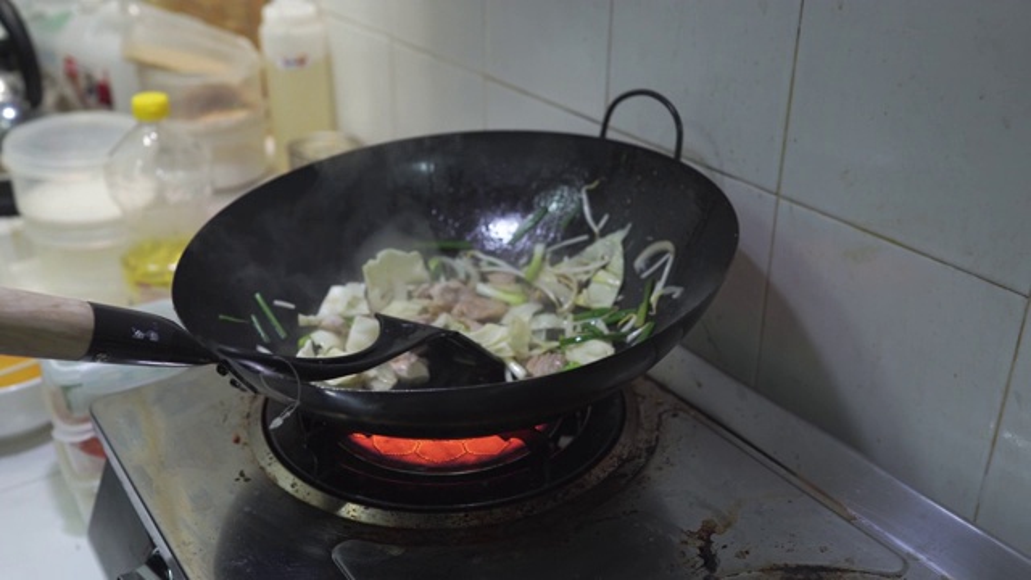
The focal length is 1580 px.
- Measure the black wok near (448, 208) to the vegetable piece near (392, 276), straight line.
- 0.078 m.
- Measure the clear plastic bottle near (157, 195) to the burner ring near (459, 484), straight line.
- 0.507 m.
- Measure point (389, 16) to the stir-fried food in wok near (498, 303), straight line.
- 0.367 m.
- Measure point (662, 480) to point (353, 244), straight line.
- 0.296 m.
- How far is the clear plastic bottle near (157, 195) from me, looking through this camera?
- 1.339 m.
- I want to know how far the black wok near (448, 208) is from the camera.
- 1.140 m.
